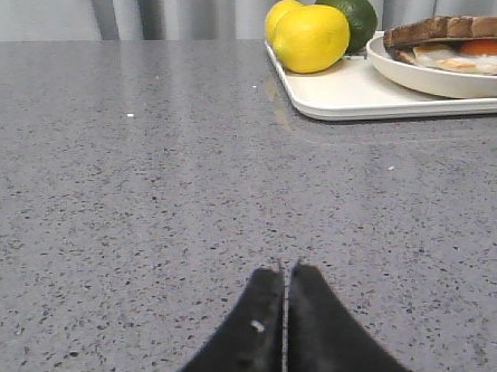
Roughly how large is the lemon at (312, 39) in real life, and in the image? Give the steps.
Real span: about 7.5 cm
Endpoints: (273, 39), (349, 39)
Span in pixels = 349 - 273 = 76 px
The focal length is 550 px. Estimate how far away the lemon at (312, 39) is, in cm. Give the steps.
Distance from the camera = focal length * real span / span in pixels = 550 * 7.5 / 76 = 54.3 cm
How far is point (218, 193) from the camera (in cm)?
31.5
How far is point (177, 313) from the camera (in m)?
0.223
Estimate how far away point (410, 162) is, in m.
0.351
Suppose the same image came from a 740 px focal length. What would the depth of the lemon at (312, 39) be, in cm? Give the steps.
Distance from the camera = focal length * real span / span in pixels = 740 * 7.5 / 76 = 73.0 cm
